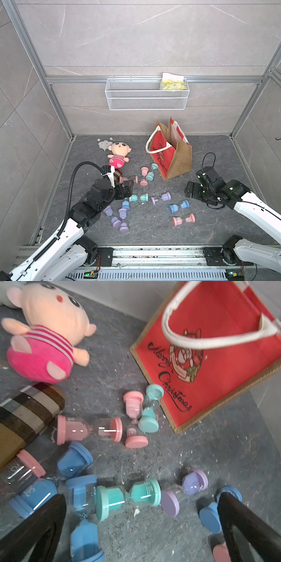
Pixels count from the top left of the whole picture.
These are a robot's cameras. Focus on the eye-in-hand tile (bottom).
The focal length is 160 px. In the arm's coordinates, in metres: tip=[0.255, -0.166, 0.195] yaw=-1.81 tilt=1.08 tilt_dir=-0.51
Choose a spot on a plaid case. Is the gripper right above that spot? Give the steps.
Plaid case: pixel (0, 437)
Spot straight below the gripper: (87, 512)
Gap right in the picture: about -0.128 m
Gap up in the picture: about 0.076 m
Picture right, in the arm's axes = (cos(yaw), sin(yaw)) = (cos(-1.81), sin(-1.81)) = (-0.237, -0.972)
Picture up, in the arm's axes = (-sin(yaw), cos(yaw)) = (0.972, -0.237)
Move = gap right * picture right + gap up * picture up = -0.128 * (-0.237, -0.972) + 0.076 * (0.972, -0.237) = (0.104, 0.106) m
Target = tip + move = (0.255, -0.166) + (0.104, 0.106) = (0.359, -0.060) m
Distance to move = sqrt(0.104^2 + 0.106^2) = 0.148 m
Lined up (within 0.02 m)? 0.148 >= 0.02, so no
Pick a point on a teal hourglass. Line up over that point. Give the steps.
Teal hourglass: pixel (127, 497)
Spot straight below the gripper: (87, 512)
Gap right in the picture: about 0.064 m
Gap up in the picture: about 0.021 m
Picture right, in the arm's axes = (cos(yaw), sin(yaw)) = (cos(-1.81), sin(-1.81)) = (-0.237, -0.972)
Picture up, in the arm's axes = (-sin(yaw), cos(yaw)) = (0.972, -0.237)
Move = gap right * picture right + gap up * picture up = 0.064 * (-0.237, -0.972) + 0.021 * (0.972, -0.237) = (0.005, -0.067) m
Target = tip + move = (0.255, -0.166) + (0.005, -0.067) = (0.260, -0.233) m
Distance to move = sqrt(0.005^2 + (-0.067)^2) = 0.067 m
Lined up already (within 0.02 m)? 0.067 >= 0.02, so no
